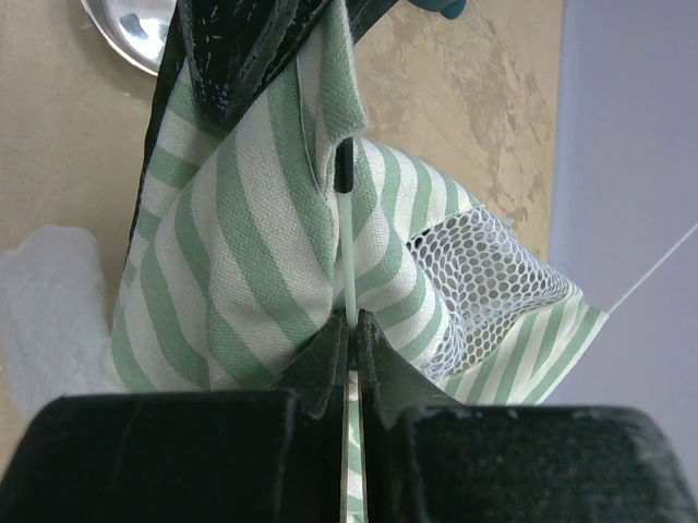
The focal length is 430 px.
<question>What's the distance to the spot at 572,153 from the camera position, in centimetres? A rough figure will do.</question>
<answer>61</answer>
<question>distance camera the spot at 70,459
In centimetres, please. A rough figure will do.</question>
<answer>3</answer>
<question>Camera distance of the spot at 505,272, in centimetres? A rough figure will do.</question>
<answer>24</answer>
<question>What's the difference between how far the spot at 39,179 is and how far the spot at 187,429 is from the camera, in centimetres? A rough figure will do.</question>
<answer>25</answer>
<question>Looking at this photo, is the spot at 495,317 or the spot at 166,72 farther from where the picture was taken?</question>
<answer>spot at 495,317</answer>
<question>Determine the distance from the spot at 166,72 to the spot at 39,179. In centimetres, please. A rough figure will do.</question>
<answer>24</answer>
